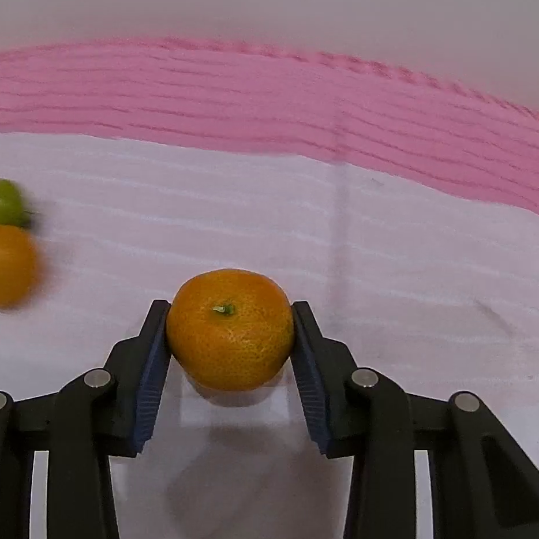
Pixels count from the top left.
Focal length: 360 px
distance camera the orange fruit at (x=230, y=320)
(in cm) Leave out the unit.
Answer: 9.5
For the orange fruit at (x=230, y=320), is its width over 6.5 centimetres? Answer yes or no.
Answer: no
